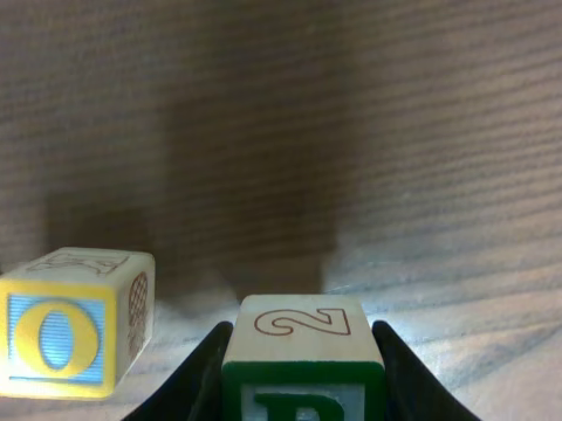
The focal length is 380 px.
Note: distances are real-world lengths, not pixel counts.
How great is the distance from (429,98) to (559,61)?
1.68 inches

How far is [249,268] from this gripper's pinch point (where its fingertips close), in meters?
0.034

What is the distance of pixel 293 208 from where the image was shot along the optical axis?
4.72 inches

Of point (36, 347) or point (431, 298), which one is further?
point (431, 298)

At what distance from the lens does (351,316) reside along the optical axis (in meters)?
0.086

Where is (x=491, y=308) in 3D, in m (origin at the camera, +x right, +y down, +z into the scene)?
(0.071, 0.033, 0.125)

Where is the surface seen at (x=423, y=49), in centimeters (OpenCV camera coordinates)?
(4.3, -4.9, 11.3)

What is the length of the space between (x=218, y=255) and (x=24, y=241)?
6.0 cm

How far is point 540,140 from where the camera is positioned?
11.8 centimetres

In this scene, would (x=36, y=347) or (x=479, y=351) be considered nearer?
(x=36, y=347)

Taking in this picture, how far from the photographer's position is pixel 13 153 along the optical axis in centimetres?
11.6

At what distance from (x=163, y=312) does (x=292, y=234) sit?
0.160ft

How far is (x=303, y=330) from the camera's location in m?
0.080

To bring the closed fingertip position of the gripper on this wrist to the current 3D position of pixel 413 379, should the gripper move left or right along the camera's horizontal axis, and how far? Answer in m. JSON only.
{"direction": "right", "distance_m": 0.021}

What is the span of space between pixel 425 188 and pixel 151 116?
87 millimetres

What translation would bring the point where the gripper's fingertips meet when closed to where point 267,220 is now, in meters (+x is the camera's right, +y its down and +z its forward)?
(-0.007, -0.031, 0.025)

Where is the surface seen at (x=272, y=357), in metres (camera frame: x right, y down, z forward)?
(-0.002, 0.027, 0.070)

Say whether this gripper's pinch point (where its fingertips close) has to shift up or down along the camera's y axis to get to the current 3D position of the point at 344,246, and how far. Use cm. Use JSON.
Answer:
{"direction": "up", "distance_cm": 2.2}

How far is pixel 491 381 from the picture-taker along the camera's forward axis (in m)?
0.129

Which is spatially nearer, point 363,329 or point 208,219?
point 363,329

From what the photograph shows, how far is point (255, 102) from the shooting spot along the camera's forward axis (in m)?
0.115

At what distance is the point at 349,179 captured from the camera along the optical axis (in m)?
0.119

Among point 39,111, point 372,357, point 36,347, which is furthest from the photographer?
point 39,111

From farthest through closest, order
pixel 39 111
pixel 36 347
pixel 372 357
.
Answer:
pixel 39 111, pixel 36 347, pixel 372 357

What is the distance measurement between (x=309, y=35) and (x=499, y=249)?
0.300 ft

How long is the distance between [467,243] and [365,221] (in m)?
0.035

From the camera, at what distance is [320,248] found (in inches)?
4.79
